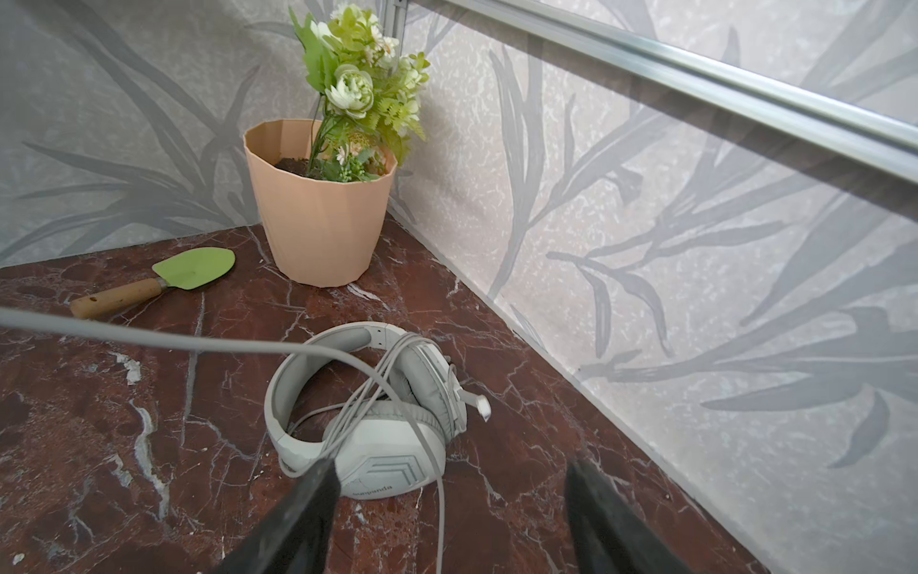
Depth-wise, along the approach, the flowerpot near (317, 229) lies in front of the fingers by 0.35 meters.
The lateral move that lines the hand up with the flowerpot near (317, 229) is 0.17 meters to the left.
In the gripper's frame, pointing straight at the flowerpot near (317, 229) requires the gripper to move down.
